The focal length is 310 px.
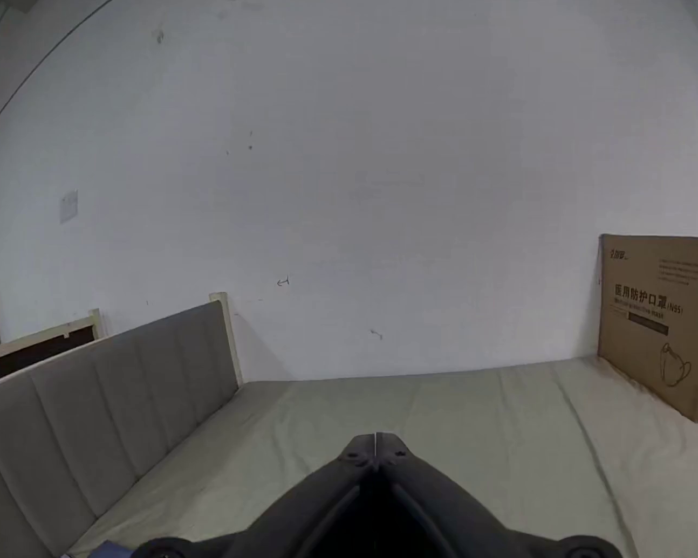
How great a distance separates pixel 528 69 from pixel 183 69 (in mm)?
1490

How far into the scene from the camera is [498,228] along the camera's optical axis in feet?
3.30

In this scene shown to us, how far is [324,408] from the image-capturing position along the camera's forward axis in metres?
0.90

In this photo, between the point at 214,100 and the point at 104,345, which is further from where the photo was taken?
the point at 214,100

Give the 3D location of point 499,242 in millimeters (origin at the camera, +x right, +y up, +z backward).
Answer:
(533, 141, -1010)

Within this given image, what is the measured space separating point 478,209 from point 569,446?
0.81 meters

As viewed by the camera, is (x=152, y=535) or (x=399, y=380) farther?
(x=399, y=380)

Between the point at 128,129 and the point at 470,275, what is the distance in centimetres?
171.9

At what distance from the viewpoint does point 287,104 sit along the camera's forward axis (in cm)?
106.9

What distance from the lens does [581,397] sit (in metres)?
0.69

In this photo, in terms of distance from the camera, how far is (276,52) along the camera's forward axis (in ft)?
3.44

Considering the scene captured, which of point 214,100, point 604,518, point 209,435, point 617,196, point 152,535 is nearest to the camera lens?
point 604,518

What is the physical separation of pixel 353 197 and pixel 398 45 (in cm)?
65.8

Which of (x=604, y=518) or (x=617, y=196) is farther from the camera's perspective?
(x=617, y=196)

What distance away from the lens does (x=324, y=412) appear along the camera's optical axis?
876 millimetres

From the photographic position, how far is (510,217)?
3.260ft

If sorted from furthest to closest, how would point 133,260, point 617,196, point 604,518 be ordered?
1. point 133,260
2. point 617,196
3. point 604,518

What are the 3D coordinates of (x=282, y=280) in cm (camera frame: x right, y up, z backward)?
(-25.1, -0.4, -114.3)

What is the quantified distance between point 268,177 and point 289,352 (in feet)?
2.23

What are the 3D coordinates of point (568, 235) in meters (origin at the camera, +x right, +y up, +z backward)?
(0.824, 0.187, -0.961)

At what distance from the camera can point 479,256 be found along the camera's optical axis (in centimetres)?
102.6

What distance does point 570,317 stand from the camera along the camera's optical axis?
0.99 m

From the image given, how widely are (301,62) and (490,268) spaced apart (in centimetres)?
108.9
